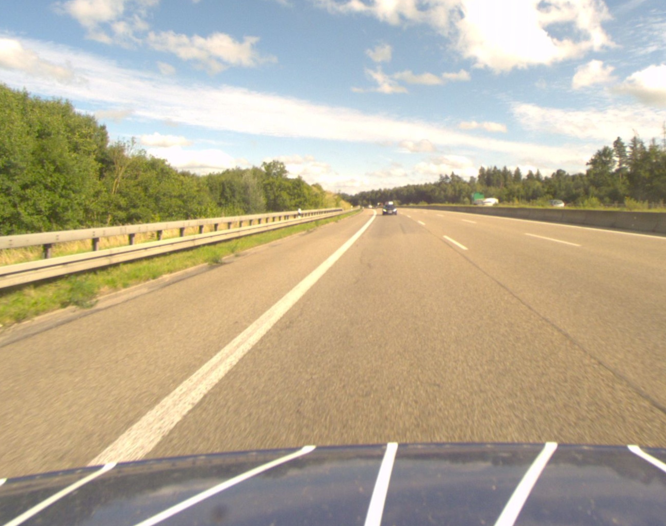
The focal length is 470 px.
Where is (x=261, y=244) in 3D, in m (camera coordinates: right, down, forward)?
(-2.54, -0.80, 18.65)

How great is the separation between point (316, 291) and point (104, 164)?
39.8 m

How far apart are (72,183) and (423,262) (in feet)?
79.7

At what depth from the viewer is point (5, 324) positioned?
23.6 ft

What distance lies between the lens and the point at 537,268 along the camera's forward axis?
1038 cm

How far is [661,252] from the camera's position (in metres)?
11.9

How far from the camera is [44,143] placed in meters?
27.8

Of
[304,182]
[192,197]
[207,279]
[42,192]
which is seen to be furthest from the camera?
[304,182]

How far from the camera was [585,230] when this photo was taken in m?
20.2

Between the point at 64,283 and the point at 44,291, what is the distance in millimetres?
565

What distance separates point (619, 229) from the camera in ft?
65.6

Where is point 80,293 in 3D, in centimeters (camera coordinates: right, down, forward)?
(-407, 44, 854)

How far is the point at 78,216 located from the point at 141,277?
23091 mm

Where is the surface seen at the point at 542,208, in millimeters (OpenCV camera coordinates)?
(15268, -3907, 31818)

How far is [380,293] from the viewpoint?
8668mm

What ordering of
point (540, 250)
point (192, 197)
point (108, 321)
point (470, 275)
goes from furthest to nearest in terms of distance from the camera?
point (192, 197)
point (540, 250)
point (470, 275)
point (108, 321)

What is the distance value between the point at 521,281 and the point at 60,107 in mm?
37292

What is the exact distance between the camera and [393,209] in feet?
196

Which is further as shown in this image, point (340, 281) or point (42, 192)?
point (42, 192)

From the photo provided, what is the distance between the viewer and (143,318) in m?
7.84

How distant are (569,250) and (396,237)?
28.7 feet

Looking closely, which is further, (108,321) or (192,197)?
(192,197)

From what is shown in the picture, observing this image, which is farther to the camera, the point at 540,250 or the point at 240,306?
the point at 540,250
